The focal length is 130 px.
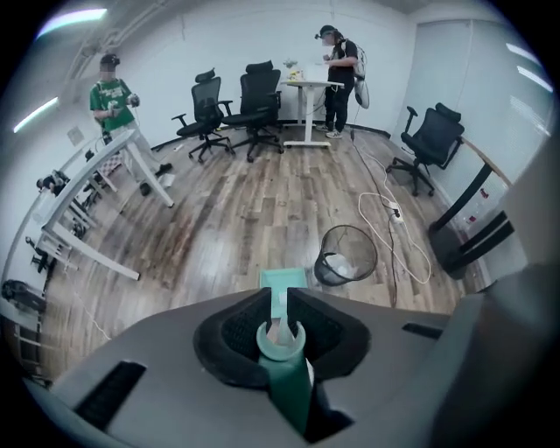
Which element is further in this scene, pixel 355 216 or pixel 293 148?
pixel 293 148

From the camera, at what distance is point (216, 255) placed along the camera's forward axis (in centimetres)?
76.4

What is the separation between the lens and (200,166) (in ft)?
4.673

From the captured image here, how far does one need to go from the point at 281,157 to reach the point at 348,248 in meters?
1.191

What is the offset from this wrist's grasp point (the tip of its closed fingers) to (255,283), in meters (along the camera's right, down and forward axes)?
(-0.139, 0.270, 0.555)

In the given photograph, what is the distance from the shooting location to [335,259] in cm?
69.7

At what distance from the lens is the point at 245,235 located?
0.841m

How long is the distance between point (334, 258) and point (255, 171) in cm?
106.7

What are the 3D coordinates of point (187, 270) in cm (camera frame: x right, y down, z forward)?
(-58.4, 29.7, 70.6)

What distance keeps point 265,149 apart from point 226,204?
0.985 m

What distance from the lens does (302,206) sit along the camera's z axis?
962 mm

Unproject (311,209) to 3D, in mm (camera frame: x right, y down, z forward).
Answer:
(229, -104, 943)

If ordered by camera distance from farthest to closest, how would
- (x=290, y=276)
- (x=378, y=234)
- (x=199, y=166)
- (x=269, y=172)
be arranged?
(x=199, y=166)
(x=269, y=172)
(x=378, y=234)
(x=290, y=276)

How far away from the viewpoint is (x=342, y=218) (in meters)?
0.890

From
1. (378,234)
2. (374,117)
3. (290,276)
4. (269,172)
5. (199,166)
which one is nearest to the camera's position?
(290,276)

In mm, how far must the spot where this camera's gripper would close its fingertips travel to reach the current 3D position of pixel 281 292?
609

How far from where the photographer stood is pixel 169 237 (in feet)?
2.811

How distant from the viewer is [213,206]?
100.7 cm

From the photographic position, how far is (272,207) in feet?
3.172

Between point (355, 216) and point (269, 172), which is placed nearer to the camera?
point (355, 216)

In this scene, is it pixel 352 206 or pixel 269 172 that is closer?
pixel 352 206

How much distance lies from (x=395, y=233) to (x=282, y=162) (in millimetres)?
1236

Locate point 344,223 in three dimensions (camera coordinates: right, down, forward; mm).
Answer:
(443, -2, 863)

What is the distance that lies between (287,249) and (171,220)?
1030 mm

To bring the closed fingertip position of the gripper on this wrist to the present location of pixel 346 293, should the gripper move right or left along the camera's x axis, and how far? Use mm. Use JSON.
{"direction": "right", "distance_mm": 346}

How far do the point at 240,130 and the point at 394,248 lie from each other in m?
2.805

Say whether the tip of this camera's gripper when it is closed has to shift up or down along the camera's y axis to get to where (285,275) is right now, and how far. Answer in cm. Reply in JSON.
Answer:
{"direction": "down", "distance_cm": 22.7}
